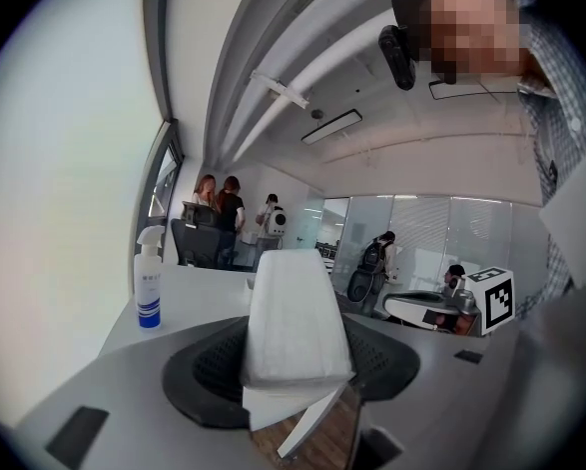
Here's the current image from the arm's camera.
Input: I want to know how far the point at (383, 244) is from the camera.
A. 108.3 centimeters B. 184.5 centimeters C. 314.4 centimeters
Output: B.
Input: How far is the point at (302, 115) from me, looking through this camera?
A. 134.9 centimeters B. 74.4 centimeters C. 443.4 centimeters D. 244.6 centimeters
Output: D.
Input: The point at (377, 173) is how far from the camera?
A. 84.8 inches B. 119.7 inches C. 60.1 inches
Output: B.
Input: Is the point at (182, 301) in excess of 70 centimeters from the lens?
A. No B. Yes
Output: A.
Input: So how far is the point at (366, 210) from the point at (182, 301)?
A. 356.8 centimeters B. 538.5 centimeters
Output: A.
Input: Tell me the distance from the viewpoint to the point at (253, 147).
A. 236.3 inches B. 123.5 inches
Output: B.
